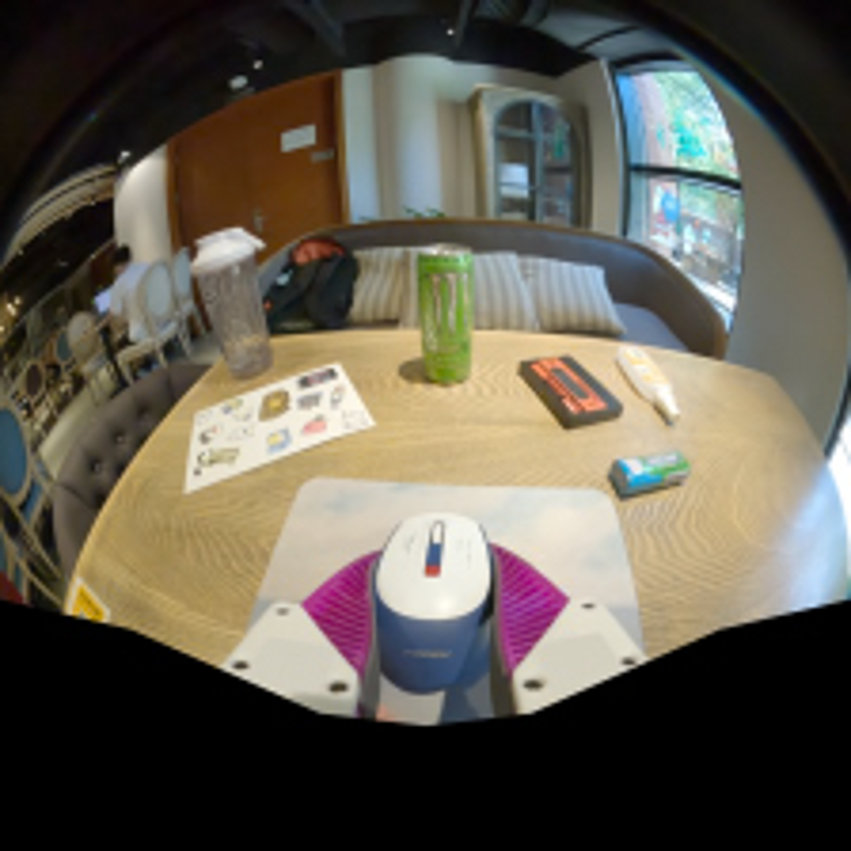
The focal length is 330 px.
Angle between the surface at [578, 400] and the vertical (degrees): 89
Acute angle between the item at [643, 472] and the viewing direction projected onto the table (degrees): 89
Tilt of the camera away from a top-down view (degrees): 50
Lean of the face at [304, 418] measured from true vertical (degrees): 89
